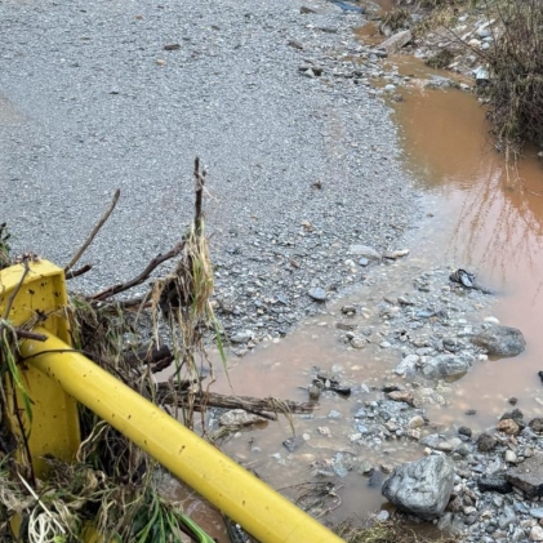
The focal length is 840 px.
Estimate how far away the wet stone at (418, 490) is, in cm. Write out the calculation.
Endpoints: (382, 486), (454, 486)
True size ≈ 28.0 cm
Size in pixels = 454 − 382 = 72 px
Distance from the camera = focal length × true size ÷ size in pixels = 840 × 28.0 ÷ 72 = 326.7 cm
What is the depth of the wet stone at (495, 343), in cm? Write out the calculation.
Endpoints: (472, 343), (525, 340)
True size ≈ 28.6 cm
Size in pixels = √((525 − 472)² + (343 − 340)²) = 53 px
Distance from the camera = focal length × true size ÷ size in pixels = 840 × 28.6 ÷ 53 = 453.3 cm
